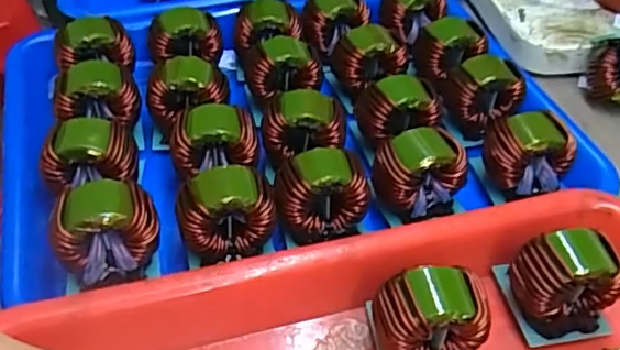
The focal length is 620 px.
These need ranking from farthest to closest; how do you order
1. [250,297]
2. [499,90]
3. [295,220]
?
[499,90] > [295,220] > [250,297]

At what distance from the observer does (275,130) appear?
13.87 inches

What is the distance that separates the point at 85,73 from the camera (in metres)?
0.368

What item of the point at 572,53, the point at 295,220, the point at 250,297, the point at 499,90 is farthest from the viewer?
the point at 572,53

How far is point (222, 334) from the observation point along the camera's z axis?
0.293 meters

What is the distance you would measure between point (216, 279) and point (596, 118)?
1.036 feet

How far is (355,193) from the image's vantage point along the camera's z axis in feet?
1.050

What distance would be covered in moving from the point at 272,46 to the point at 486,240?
185 mm

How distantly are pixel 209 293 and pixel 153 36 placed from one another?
0.211 metres

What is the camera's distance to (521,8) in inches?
19.28

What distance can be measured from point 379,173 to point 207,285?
12.4cm

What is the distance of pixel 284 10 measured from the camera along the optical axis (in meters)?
0.427

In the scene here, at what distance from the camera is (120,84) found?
36.6cm

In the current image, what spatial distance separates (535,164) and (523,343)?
0.342 ft

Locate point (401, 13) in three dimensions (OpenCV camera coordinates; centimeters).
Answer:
(6.7, -11.8, 45.5)

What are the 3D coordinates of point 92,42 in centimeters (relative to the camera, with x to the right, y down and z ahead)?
(-13.8, -8.4, 39.5)

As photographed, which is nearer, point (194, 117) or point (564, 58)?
point (194, 117)

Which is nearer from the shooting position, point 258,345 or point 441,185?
point 258,345

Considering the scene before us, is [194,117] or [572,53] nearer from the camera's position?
[194,117]

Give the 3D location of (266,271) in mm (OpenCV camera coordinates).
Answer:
(-20, 44, 287)

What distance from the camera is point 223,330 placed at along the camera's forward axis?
29.2 centimetres

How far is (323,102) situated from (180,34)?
0.117 m

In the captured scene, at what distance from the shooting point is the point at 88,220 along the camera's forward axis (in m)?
0.282
